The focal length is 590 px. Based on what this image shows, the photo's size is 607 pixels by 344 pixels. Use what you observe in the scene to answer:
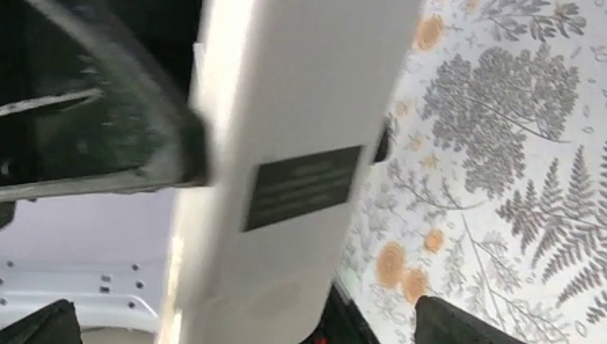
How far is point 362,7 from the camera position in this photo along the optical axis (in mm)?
127

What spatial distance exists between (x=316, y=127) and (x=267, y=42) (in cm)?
2.7

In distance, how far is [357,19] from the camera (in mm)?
127

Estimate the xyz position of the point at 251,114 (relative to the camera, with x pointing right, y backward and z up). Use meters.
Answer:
(-0.011, -0.119, 0.011)

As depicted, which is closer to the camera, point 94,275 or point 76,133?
point 76,133

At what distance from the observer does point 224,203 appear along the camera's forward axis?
0.125 metres

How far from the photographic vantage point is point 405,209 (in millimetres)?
499

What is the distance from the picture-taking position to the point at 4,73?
162mm

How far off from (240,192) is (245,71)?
27mm

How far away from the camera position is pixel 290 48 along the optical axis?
0.388 feet

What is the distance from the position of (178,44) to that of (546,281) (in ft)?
0.882

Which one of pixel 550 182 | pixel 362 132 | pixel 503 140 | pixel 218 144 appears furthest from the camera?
pixel 503 140

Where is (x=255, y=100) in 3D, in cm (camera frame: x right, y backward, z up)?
(-1.0, -11.8, 1.4)

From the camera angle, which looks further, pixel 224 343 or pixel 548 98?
pixel 548 98

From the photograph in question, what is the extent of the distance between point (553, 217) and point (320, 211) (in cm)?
26.2

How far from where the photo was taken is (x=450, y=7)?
0.517 meters

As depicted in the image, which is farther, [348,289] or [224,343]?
[348,289]

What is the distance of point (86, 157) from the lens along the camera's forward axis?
0.508ft

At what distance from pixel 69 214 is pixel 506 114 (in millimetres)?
583

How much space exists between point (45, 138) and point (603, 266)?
0.296m

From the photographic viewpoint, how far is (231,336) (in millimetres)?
148

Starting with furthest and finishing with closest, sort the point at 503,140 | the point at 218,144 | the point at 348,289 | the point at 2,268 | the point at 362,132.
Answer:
the point at 348,289, the point at 2,268, the point at 503,140, the point at 362,132, the point at 218,144

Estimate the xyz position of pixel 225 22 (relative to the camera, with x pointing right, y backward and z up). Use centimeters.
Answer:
(-1.5, -11.5, 2.8)
